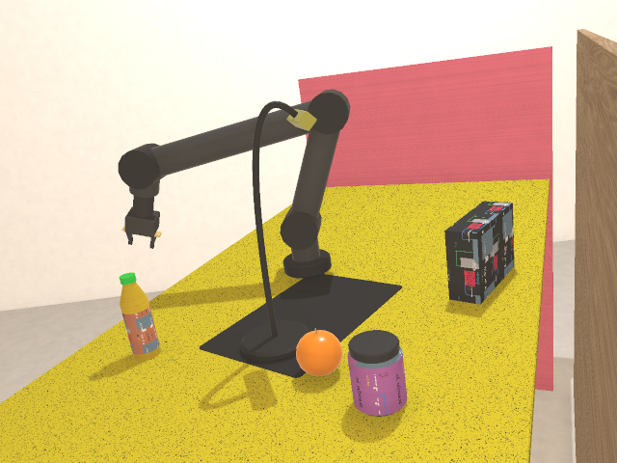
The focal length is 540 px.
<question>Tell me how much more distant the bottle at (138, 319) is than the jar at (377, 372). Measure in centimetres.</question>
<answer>26.9cm.</answer>
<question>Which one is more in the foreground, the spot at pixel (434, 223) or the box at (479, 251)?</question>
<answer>The box at (479, 251).</answer>
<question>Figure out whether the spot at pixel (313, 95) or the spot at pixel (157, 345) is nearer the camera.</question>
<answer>The spot at pixel (157, 345).</answer>
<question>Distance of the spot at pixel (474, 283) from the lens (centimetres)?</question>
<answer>109.7cm.</answer>
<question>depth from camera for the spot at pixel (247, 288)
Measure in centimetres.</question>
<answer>135.6cm.</answer>
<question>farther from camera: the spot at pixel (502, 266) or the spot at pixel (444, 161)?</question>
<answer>The spot at pixel (444, 161).</answer>
